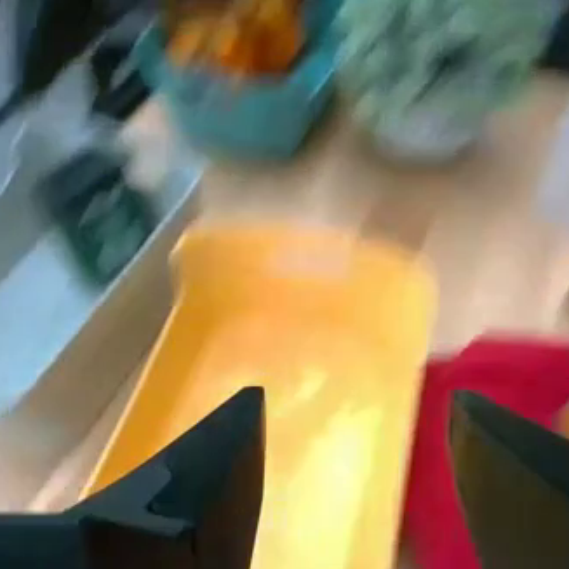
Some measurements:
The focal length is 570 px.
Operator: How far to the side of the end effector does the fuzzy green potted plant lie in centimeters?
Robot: right: 8.6
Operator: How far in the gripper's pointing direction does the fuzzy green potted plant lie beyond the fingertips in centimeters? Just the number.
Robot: 32.5
